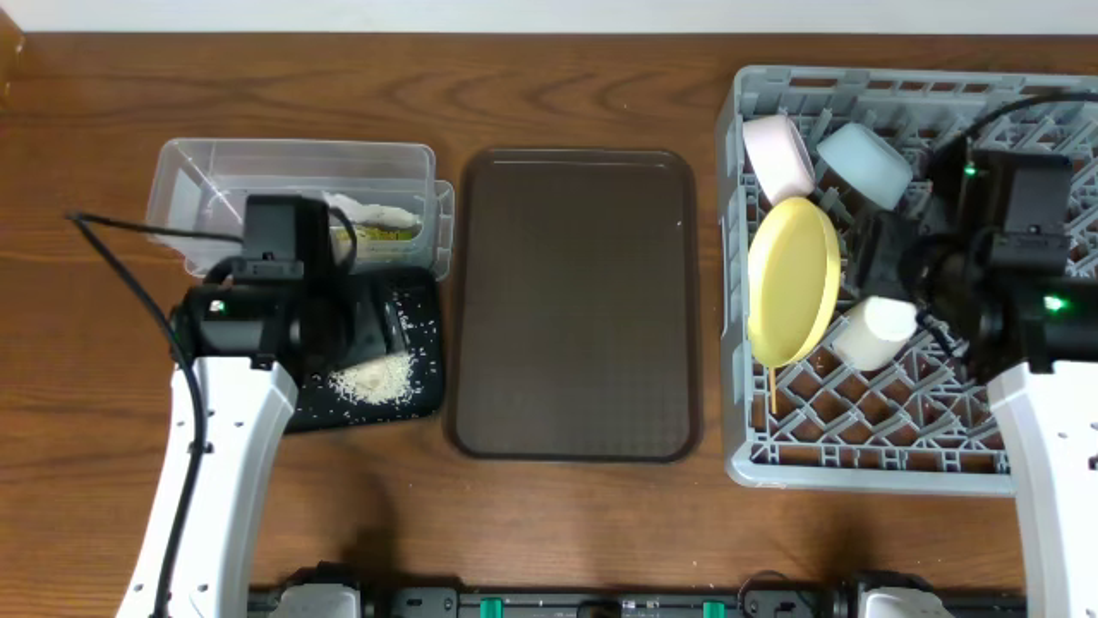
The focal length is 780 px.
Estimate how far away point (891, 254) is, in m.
0.628
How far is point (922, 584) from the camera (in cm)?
69.0
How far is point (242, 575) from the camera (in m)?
0.455
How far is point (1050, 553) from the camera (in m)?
0.422
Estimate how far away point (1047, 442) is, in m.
0.432
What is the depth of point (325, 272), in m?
0.598
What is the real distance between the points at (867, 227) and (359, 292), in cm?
43.0
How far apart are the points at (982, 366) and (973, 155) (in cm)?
14.5
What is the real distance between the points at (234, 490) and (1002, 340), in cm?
45.6
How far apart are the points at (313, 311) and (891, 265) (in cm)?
44.9
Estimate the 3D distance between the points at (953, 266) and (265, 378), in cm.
47.1
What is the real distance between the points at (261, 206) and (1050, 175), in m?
0.523
